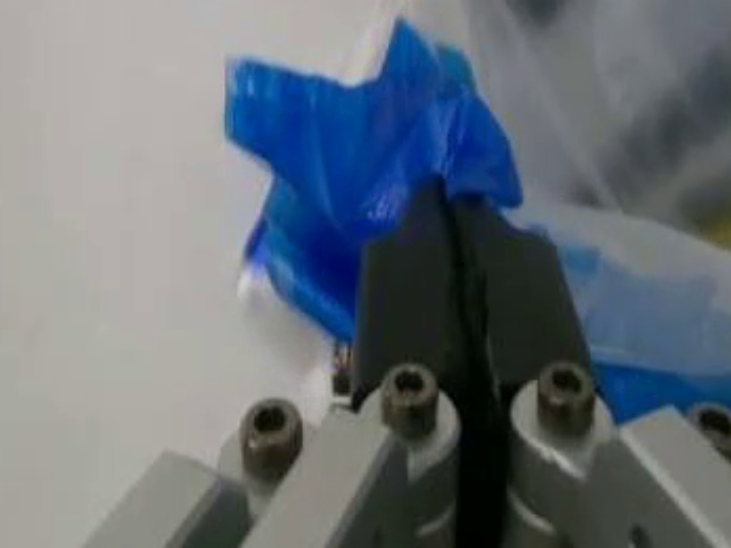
which of the surface at column 332, row 208 and the surface at column 3, row 181 does the camera see from farther away
(A) the surface at column 3, row 181
(B) the surface at column 332, row 208
(A) the surface at column 3, row 181
distance from camera to the surface at column 597, row 106?
(A) 0.248m
(B) 0.411m
(A) 0.248m
Find out if the surface at column 145, row 187 is farther than 0.2m from the camera
(A) No
(B) Yes
(B) Yes
is the surface at column 708, row 87 closer than 0.2m to the camera
(A) No
(B) Yes
(A) No
Could you work out the distance between the surface at column 145, row 187 and the surface at column 24, row 427?
(A) 0.043m
(B) 0.062m
(C) 0.089m
(D) 0.127m
(C) 0.089m
need distance the surface at column 332, row 208 to the surface at column 3, row 181
(A) 0.122m
(B) 0.078m
(C) 0.189m
(C) 0.189m
